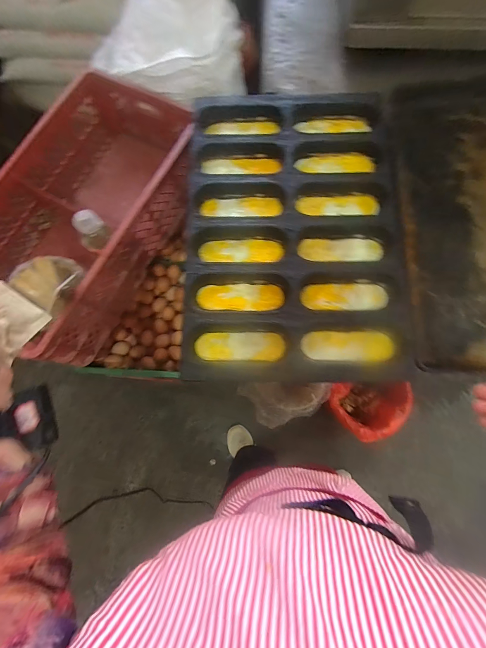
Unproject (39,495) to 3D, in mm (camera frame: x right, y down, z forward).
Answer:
(-234, 197, 331)

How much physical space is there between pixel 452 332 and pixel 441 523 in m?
1.077

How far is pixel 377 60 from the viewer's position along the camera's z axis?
0.728 meters

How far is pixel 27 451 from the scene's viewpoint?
33.5 centimetres

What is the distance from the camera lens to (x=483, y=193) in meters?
0.576

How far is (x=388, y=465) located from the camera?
4.180 feet

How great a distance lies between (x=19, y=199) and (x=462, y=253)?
3.254ft

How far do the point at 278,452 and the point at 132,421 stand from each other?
2.091ft

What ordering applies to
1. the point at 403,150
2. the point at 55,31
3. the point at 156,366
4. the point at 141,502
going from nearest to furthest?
1. the point at 403,150
2. the point at 156,366
3. the point at 141,502
4. the point at 55,31

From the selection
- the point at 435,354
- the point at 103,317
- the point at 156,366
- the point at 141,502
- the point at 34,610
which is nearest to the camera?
the point at 34,610

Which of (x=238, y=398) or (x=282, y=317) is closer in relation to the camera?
(x=282, y=317)

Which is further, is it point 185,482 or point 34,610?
point 185,482

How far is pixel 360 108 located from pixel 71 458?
58.34 inches

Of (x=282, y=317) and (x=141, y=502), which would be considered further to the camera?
(x=141, y=502)

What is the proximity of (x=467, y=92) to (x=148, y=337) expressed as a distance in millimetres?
983

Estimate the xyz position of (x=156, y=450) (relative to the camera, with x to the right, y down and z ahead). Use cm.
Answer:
(-36.3, 52.7, 120.4)

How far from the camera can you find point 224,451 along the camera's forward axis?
1.174m

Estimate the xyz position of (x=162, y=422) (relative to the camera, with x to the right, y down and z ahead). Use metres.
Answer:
(-0.347, 0.425, 1.238)

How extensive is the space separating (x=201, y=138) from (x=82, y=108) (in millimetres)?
399

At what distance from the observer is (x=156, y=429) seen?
1234mm

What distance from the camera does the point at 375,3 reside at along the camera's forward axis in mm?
643

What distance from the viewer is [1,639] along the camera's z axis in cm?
19.8

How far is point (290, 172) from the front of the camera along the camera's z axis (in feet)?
1.937
